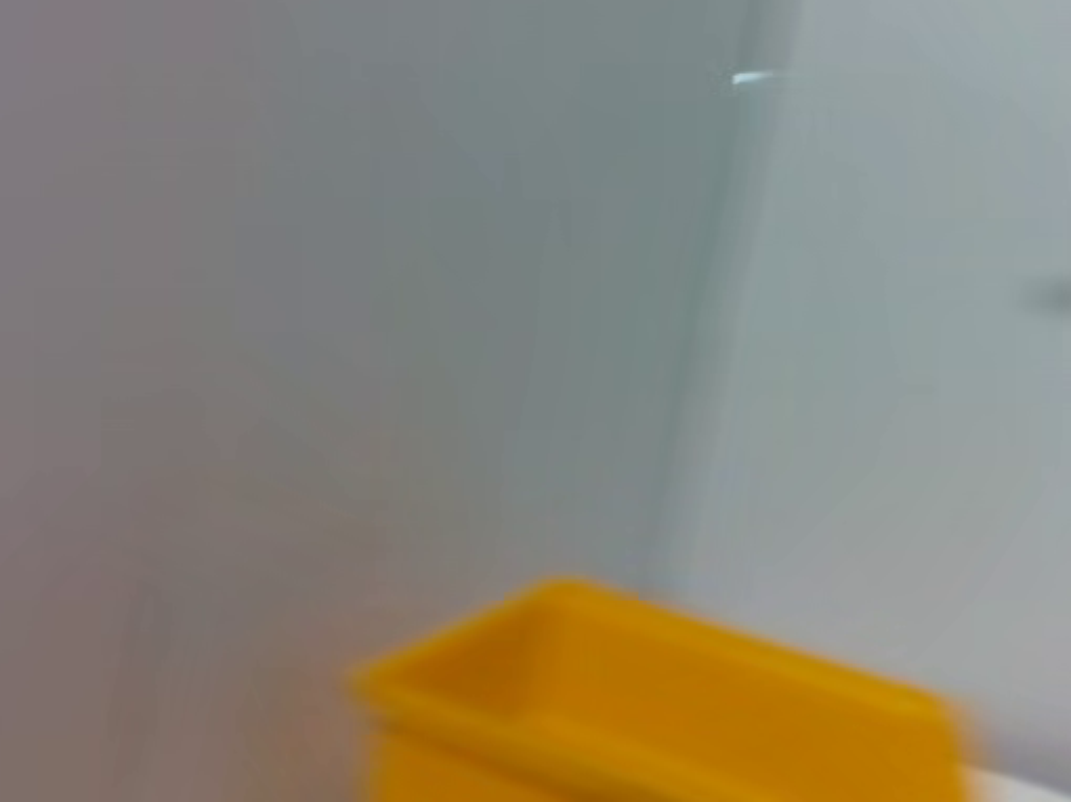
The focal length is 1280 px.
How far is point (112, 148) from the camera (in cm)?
38.5
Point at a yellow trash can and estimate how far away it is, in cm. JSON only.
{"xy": [658, 698], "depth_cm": 53.1}
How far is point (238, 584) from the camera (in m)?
0.476
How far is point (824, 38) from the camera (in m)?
0.732
